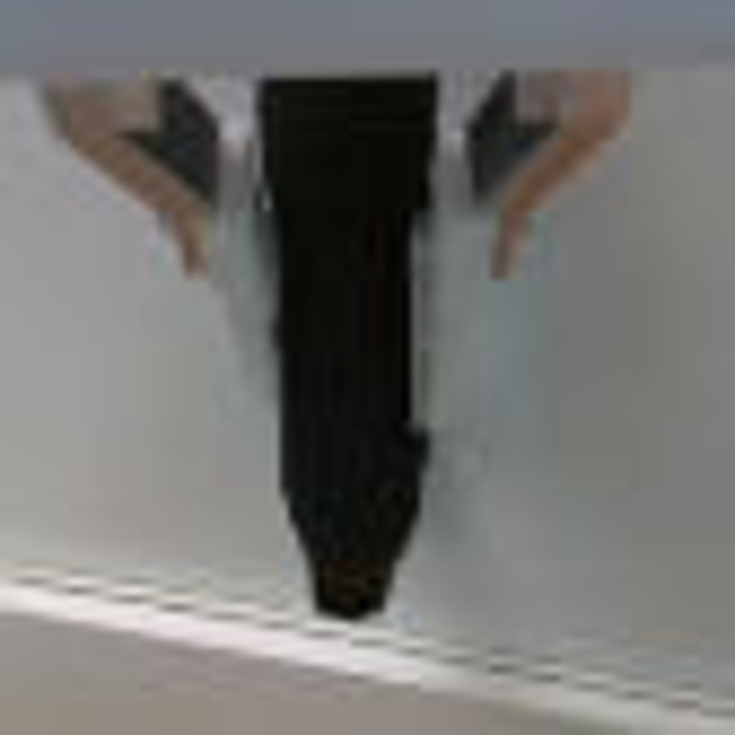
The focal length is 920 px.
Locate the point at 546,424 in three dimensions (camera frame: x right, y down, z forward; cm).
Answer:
(5.7, 1.9, 30.7)

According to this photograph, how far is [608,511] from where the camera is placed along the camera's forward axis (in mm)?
323

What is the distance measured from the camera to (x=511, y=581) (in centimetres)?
34.5

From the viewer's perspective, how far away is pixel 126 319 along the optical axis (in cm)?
27.7

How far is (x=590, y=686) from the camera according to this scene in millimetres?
355

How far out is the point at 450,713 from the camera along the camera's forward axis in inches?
13.49

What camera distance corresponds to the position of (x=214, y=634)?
1.103ft

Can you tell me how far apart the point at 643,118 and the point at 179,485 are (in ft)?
0.61

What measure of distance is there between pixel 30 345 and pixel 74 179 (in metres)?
0.06

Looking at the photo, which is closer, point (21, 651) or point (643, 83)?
point (643, 83)

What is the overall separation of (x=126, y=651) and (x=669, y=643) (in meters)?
0.20

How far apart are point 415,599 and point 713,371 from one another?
14.1cm

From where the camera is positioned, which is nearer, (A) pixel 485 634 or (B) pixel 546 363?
(B) pixel 546 363

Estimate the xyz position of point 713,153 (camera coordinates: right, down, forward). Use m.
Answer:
(0.092, -0.059, 0.254)

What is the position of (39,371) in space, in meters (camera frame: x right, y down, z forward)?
(-0.106, 0.001, 0.292)

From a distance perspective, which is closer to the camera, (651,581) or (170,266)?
(170,266)

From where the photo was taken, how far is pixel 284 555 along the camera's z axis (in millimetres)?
326

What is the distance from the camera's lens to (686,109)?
0.818 feet

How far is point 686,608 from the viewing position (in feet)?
1.13

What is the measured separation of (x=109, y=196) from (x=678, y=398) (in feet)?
0.60

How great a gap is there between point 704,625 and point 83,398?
9.40 inches
